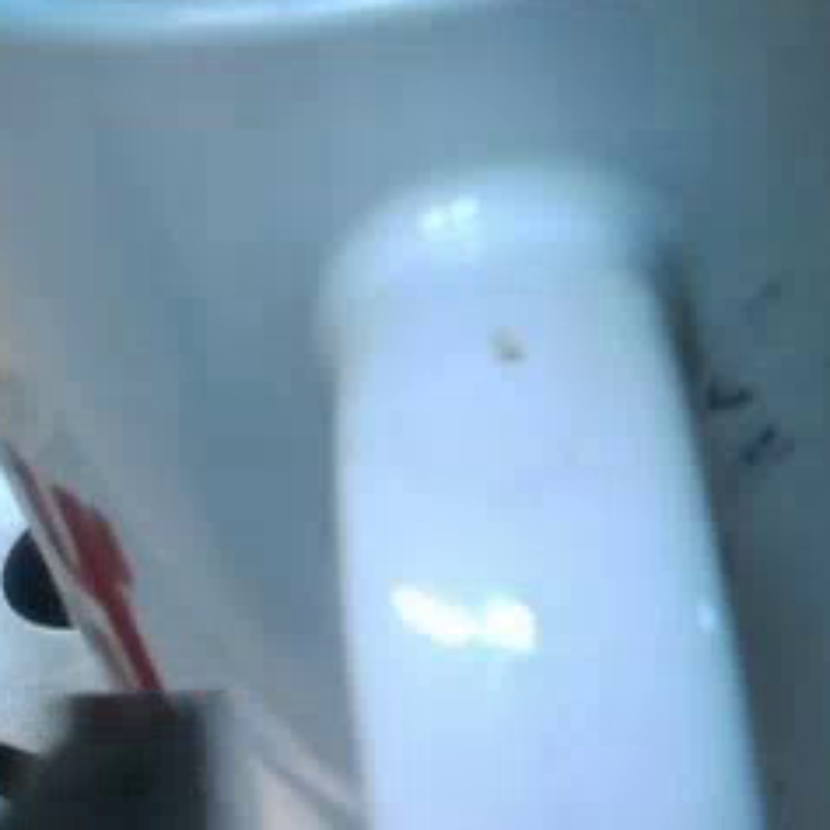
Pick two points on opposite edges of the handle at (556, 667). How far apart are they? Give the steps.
Physical size ≈ 1.6 cm
Edge pixels: (351, 700), (735, 640)
Size in pixels = sqrt((735 - 351)^2 + (700 - 640)^2) = 389 px
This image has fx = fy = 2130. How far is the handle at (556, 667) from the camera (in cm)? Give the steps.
Distance from the camera = focal length * physical size / size in pixels = 2130 * 1.6 / 389 = 8.8 cm
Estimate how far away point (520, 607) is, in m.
0.089
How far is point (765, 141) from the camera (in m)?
0.107
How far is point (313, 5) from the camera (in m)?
0.097
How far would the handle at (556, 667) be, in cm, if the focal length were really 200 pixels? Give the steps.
Distance from the camera = focal length * physical size / size in pixels = 200 * 1.6 / 389 = 0.8 cm
